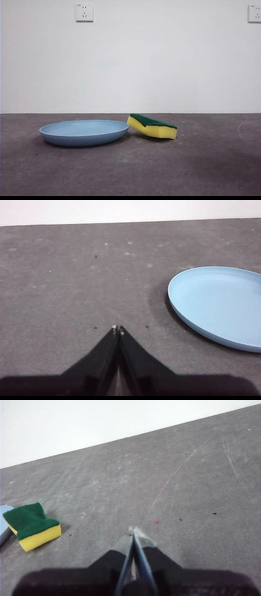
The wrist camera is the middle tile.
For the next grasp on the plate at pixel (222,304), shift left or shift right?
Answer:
To center on the plate at pixel (222,304), the arm must translate right.
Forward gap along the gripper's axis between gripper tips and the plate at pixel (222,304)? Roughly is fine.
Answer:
In the gripper's forward direction, the gap from the tips to the plate at pixel (222,304) measures 20 cm.
